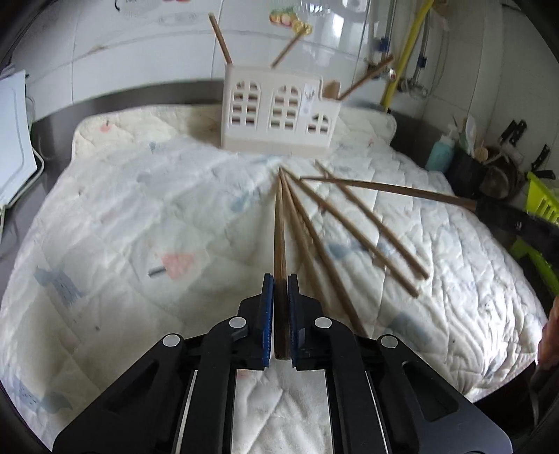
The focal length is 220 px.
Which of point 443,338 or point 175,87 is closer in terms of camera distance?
point 443,338

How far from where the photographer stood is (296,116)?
30.5cm

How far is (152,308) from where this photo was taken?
12.0cm

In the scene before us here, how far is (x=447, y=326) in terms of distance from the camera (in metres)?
0.14

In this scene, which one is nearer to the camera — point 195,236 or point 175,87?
point 195,236

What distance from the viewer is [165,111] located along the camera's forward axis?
1.048ft

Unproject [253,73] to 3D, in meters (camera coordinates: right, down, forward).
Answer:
(-0.040, -0.219, 0.251)

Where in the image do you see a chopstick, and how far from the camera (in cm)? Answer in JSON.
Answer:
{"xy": [280, 227], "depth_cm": 18.6}

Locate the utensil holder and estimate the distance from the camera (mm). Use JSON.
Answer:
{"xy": [280, 115], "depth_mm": 300}

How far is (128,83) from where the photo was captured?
274 millimetres

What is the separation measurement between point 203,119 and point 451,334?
478 mm

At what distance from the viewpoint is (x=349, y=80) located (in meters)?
0.42

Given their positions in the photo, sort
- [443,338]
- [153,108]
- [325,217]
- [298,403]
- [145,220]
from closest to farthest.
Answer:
[298,403], [443,338], [145,220], [325,217], [153,108]

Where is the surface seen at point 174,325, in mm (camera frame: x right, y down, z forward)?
(-69, 64, 116)

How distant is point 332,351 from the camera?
0.06 m

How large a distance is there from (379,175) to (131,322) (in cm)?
39.8

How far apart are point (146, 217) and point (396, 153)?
1.889 feet

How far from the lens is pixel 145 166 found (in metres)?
0.26

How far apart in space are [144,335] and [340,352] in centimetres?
11.9

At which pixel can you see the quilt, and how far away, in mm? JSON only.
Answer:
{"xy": [122, 227], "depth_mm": 167}
